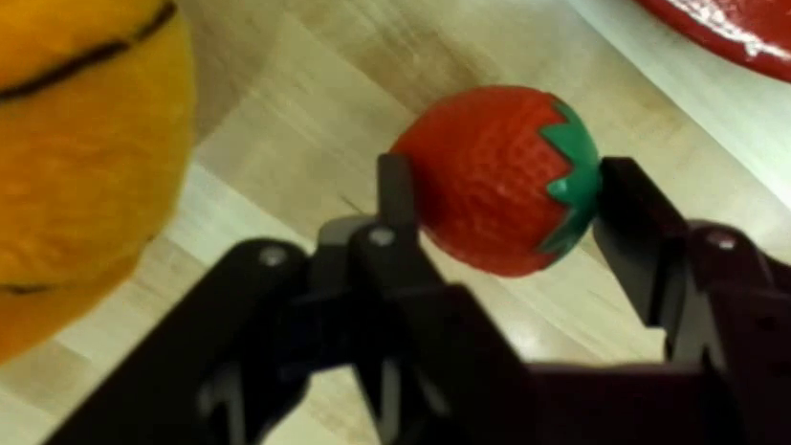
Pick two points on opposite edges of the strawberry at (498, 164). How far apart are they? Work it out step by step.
Real size ≈ 4.4 cm
Edge pixels: (467, 91), (544, 269)
Size in pixels = sqrt((544 - 467)^2 + (269 - 91)^2) = 194 px
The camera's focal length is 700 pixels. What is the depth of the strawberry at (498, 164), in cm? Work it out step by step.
Distance from the camera = focal length * real size / size in pixels = 700 * 4.4 / 194 = 15.9 cm
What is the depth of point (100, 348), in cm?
23.3
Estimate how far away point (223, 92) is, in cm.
20.4
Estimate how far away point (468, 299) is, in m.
0.099
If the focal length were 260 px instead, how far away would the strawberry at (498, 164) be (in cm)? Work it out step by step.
Distance from the camera = focal length * real size / size in pixels = 260 * 4.4 / 194 = 5.9 cm
